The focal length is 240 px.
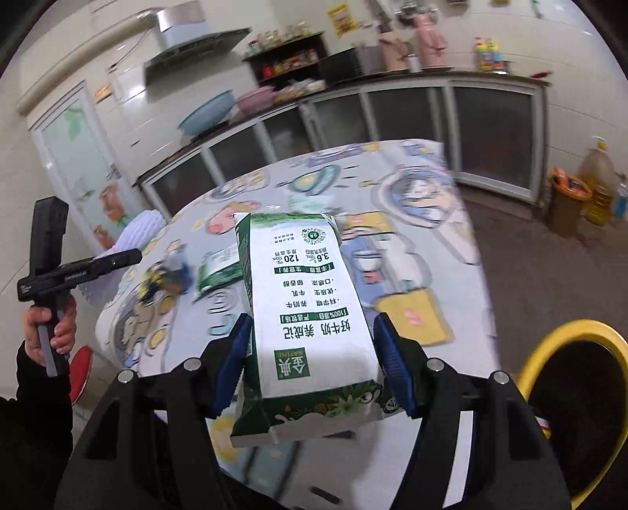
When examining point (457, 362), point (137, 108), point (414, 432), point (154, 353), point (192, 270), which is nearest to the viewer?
point (414, 432)

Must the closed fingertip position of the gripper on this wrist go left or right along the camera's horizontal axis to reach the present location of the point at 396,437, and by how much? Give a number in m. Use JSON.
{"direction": "right", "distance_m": 0.065}

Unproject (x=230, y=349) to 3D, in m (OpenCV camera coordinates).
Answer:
(-0.033, 0.037, 0.087)

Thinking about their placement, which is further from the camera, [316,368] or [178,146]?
[178,146]

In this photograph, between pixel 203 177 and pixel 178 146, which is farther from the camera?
pixel 178 146

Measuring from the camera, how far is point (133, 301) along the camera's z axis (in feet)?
1.436

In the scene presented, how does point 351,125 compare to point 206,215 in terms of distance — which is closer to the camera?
point 206,215

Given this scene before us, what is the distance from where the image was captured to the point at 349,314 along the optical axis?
4.34 inches

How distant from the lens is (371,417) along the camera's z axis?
9.0cm

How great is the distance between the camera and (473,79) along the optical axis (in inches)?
27.21

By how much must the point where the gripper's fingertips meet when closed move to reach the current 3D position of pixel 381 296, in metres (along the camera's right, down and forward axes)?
(0.077, 0.011, 0.141)

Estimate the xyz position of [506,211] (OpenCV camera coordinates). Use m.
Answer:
(1.049, -0.239, 0.993)

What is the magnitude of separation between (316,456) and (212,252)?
43.1 cm

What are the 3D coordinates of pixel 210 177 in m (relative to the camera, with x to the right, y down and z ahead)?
(-0.749, -0.561, 1.572)

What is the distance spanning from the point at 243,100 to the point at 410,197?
6.086 feet

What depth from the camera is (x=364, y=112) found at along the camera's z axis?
4.416 feet

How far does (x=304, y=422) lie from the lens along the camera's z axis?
0.271 ft

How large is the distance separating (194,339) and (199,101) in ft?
7.452

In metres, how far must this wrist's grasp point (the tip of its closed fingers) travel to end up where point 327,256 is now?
0.037

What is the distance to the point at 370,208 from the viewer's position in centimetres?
41.5

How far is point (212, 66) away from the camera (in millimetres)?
1615

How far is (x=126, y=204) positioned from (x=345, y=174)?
6.987ft

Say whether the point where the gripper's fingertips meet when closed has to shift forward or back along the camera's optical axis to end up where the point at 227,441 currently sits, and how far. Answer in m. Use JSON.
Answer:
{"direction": "forward", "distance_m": 0.047}

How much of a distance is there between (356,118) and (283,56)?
1.313 metres

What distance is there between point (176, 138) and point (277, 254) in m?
2.269

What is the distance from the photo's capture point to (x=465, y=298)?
9.06 inches

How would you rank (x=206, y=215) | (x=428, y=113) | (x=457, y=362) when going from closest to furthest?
(x=457, y=362) → (x=206, y=215) → (x=428, y=113)
